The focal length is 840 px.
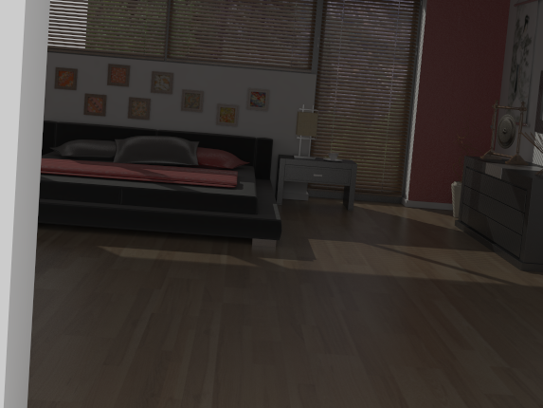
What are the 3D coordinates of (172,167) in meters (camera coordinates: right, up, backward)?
(-0.79, 0.29, -6.71)

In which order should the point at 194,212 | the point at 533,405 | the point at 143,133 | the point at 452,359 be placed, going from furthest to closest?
1. the point at 143,133
2. the point at 194,212
3. the point at 452,359
4. the point at 533,405

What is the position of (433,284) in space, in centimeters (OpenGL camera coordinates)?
(94, -46, -490)

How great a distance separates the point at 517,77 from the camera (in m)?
7.51

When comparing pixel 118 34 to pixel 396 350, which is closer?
pixel 396 350

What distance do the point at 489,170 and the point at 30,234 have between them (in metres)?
5.07

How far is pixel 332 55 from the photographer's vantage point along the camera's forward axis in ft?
26.7

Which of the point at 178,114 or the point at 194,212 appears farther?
the point at 178,114

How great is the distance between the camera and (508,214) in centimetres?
588

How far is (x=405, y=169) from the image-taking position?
27.4ft

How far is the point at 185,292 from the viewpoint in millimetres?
4256

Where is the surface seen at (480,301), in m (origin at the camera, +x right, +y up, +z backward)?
(1.13, -0.52, -4.58)

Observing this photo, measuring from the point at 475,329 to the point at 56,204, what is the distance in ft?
9.44

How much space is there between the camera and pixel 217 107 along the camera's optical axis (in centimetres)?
788

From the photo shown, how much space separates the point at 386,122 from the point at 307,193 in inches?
42.2

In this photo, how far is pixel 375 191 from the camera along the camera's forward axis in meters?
8.33

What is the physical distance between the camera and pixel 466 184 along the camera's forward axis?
6995 mm

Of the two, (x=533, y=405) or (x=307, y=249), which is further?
(x=307, y=249)

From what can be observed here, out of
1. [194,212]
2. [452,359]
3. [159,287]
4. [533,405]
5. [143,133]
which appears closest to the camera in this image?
[533,405]

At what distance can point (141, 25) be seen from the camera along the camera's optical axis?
8.03 m

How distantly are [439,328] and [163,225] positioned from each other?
2.22 m

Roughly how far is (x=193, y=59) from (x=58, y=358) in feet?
17.4

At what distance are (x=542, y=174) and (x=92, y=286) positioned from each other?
328 centimetres
